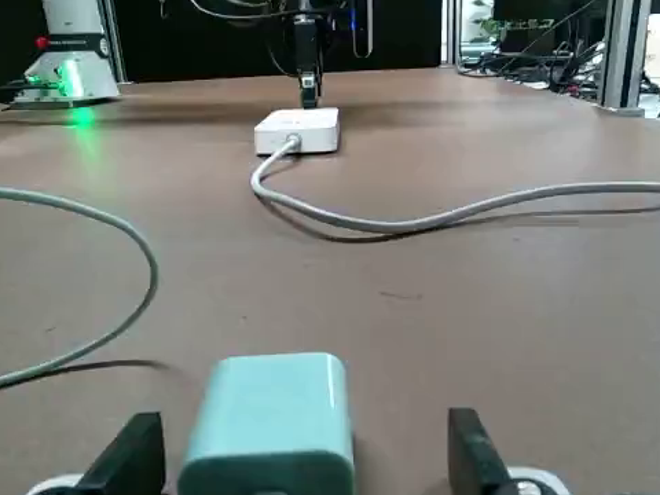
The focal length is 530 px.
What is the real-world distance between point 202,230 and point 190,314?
118mm

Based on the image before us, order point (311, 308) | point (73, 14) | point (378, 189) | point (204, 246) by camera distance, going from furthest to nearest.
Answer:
1. point (73, 14)
2. point (378, 189)
3. point (204, 246)
4. point (311, 308)

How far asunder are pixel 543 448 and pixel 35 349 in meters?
0.198

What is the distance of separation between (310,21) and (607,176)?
50.0 cm

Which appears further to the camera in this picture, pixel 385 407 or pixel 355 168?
pixel 355 168

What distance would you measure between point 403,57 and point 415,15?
5.43 inches

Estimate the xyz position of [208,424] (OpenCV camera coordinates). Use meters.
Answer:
(-0.031, 0.045, 0.137)

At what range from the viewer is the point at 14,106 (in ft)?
3.803

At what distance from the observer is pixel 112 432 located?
0.174 meters

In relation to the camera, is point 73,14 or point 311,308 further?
point 73,14

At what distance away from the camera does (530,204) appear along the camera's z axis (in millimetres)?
369

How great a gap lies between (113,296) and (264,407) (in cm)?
15.7

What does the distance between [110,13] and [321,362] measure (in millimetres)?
1880

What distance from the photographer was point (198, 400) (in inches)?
7.37

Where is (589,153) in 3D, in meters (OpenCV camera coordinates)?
(0.249, -0.091, 0.503)

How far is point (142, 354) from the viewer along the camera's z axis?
0.710ft

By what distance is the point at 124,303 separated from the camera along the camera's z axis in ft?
0.856

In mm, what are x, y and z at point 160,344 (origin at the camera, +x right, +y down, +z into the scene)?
(-71, 40, 224)

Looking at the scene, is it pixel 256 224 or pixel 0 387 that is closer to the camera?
pixel 0 387

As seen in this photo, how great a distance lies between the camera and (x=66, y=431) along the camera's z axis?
6.91 inches

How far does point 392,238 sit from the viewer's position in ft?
1.052

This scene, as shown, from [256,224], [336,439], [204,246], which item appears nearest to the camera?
[336,439]

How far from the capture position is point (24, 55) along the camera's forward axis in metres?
1.260
